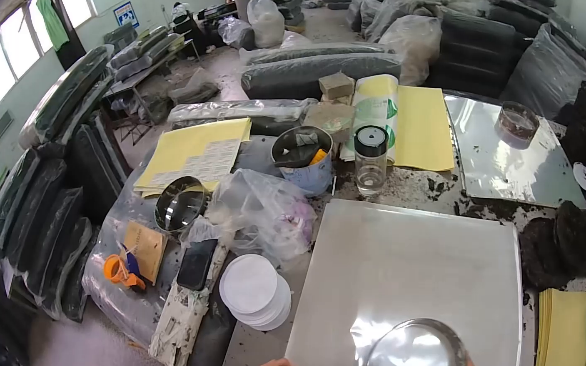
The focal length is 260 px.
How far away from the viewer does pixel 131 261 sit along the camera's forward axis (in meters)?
0.608

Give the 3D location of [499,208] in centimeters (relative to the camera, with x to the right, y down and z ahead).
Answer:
(55.6, 5.7, 53.2)

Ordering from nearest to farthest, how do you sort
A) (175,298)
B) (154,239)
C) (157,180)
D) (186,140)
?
(175,298) < (154,239) < (157,180) < (186,140)

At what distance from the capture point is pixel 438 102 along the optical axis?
82.5cm

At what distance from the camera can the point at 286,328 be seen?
48.4 centimetres

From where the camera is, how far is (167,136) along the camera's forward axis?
94.7cm

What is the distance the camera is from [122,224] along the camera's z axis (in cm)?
75.3

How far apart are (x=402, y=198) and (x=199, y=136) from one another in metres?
0.727

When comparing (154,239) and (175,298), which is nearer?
(175,298)

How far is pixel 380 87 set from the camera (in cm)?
92.6

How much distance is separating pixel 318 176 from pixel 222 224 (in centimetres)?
26.0

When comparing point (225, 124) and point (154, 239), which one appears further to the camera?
point (225, 124)

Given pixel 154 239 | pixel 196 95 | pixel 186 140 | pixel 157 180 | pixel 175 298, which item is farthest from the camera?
pixel 196 95

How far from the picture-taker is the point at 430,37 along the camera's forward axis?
5.188 feet

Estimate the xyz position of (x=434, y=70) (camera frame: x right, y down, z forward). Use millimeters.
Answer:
(1139, -993, 1783)

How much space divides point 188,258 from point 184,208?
0.742 feet

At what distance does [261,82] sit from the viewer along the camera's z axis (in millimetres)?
1166

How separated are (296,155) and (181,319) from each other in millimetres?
510

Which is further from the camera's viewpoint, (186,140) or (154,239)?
(186,140)

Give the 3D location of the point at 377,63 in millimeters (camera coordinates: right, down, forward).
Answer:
(340, -521, 972)

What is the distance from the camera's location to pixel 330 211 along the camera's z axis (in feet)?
2.023

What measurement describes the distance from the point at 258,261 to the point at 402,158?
496mm

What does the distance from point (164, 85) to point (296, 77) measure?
8.431 feet
